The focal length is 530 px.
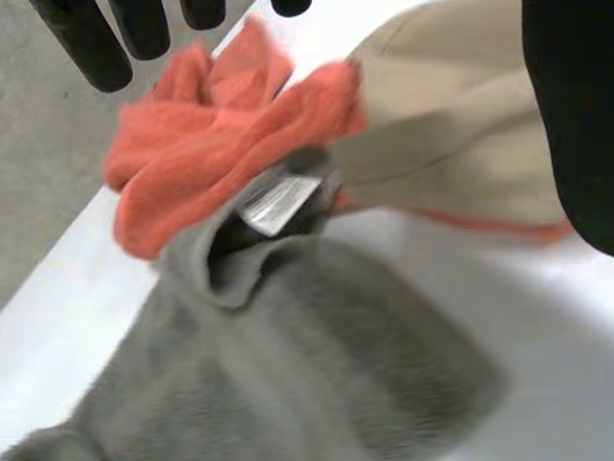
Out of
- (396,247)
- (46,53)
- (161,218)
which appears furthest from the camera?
(46,53)

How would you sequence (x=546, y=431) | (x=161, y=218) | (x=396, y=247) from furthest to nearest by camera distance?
(x=161, y=218)
(x=396, y=247)
(x=546, y=431)

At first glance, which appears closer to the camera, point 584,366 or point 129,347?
point 584,366

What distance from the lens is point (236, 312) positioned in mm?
325

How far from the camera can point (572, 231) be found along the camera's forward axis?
0.821 feet

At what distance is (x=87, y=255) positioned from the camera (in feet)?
1.873

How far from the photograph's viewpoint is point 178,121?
1.481 ft

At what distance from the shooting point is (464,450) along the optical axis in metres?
0.229

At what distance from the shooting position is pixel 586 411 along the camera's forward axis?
0.216 metres

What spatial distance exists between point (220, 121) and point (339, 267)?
0.633 feet

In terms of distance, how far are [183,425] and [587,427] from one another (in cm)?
20.8

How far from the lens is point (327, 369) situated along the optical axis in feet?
0.911

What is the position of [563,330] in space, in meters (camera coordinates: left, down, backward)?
(-0.111, 0.043, -0.233)

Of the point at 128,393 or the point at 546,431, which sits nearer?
the point at 546,431

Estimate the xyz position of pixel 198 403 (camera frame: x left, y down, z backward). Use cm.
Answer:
(6.3, 10.0, -31.2)

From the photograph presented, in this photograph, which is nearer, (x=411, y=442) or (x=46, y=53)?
(x=411, y=442)

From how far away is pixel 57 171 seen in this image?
24.33 inches

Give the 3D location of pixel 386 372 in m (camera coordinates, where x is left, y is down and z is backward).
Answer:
(-0.038, 0.068, -0.259)

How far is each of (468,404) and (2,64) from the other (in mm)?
558

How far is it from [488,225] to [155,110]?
31.5cm

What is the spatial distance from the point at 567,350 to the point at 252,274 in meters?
0.175

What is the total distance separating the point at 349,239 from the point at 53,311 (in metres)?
0.380

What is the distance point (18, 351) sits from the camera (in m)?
0.553
